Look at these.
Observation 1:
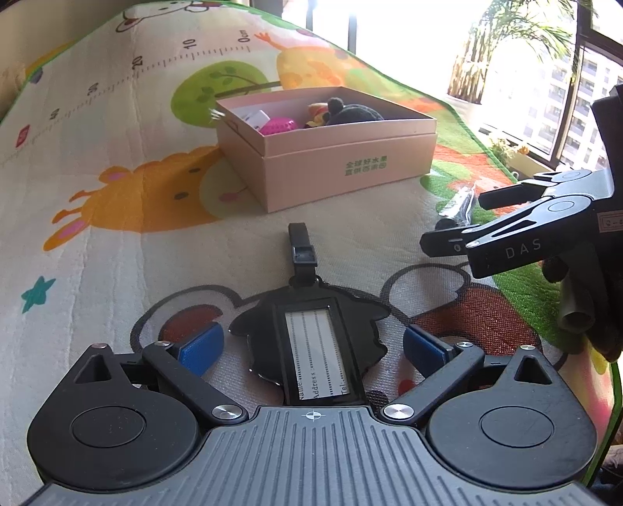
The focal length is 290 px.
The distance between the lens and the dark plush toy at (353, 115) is two hundred forty-nine millimetres.
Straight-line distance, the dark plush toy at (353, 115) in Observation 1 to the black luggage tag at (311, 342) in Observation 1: two hundred nine millimetres.
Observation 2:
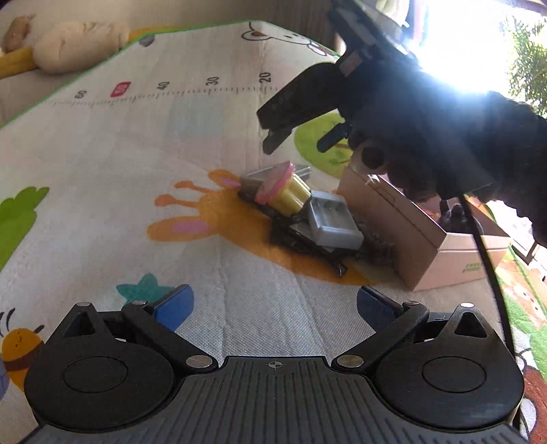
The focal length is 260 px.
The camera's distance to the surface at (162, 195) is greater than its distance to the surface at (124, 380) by two hundred thirty-one millimetres.
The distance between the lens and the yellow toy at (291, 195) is two hundred fifty-six millimetres.
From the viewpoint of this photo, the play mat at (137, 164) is three hundred twenty-four millimetres away.
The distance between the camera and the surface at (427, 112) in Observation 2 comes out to one hundred twenty millimetres.
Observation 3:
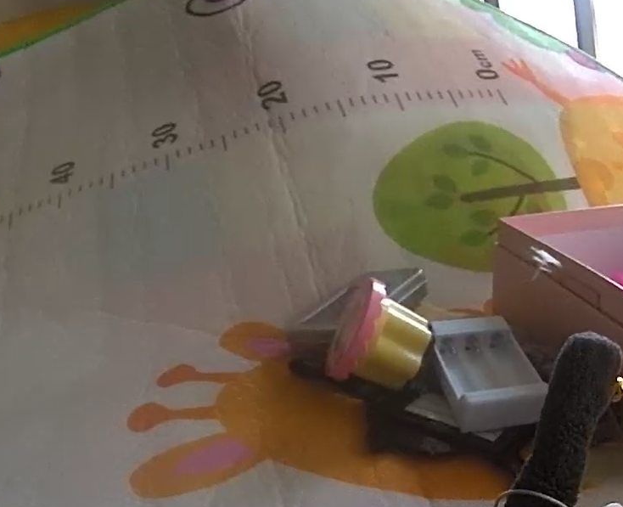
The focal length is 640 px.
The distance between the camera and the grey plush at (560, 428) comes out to one hundred fifty-two millimetres.
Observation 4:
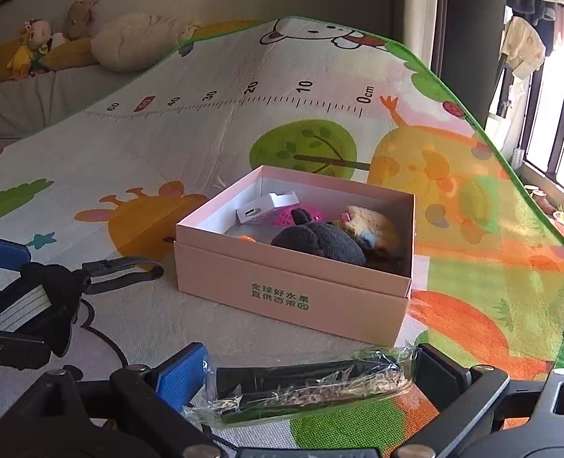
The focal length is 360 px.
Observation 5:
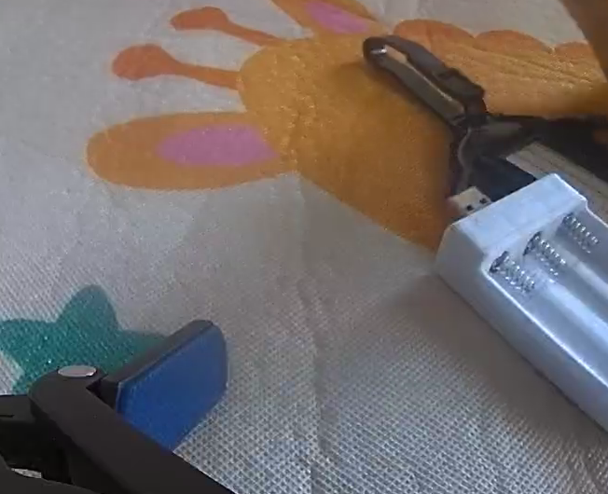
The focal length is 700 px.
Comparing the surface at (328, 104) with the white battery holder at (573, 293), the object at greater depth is the surface at (328, 104).
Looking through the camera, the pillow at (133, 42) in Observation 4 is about one thousand seventy-three millimetres away.
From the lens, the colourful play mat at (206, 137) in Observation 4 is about six hundred three millimetres away.
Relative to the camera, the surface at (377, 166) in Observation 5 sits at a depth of two hundred thirty-one millimetres.
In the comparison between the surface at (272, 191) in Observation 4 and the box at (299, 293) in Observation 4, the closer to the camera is the box at (299, 293) in Observation 4.
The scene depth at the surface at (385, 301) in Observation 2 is one hundred five millimetres.
